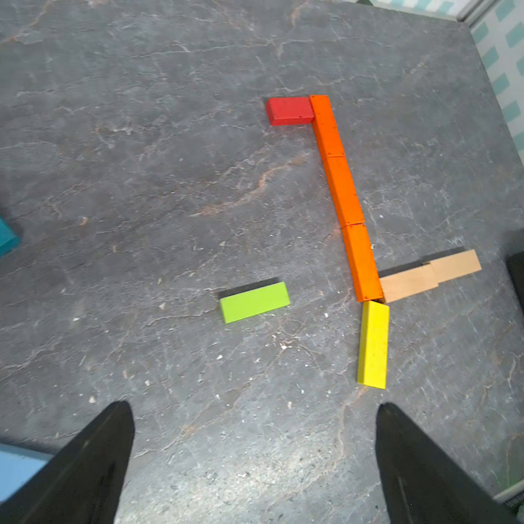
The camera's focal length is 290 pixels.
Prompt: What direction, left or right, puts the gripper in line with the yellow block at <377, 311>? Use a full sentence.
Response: The yellow block at <377, 311> is positioned to the gripper's right.

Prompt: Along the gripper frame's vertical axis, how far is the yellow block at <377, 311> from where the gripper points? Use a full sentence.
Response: The TCP, moving up or down in the tool frame to center on the yellow block at <377, 311>, needs to go 12.7 centimeters down.

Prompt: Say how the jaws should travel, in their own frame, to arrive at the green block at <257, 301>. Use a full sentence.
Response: Using the gripper's own axes, the move from the fingertips to the green block at <257, 301> is 0.8 centimeters to the right, 9.3 centimeters down and 19.4 centimeters forward.

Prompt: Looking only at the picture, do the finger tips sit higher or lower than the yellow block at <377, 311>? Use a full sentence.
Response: The finger tips are lower in the picture.

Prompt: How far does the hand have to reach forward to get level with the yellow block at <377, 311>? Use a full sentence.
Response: Only counting the approach direction, the yellow block at <377, 311> is forward of the fingertip plane by 22.0 centimeters.

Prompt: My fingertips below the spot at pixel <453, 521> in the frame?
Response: No.

